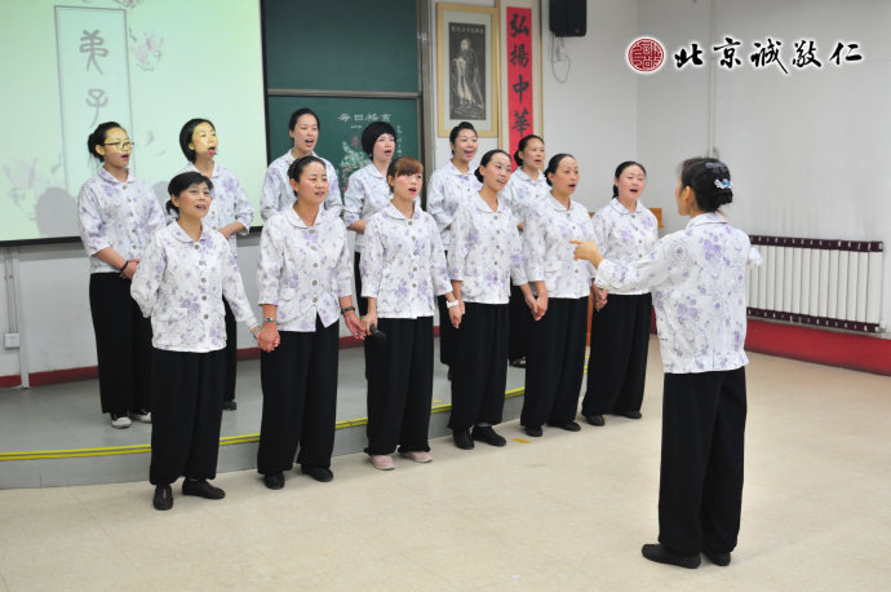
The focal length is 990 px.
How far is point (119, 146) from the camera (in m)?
5.36
